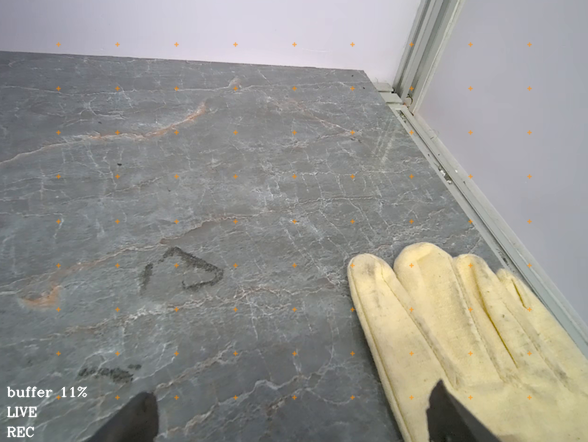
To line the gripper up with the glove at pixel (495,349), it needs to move 119 mm to the right.
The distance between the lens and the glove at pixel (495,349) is 182 mm.
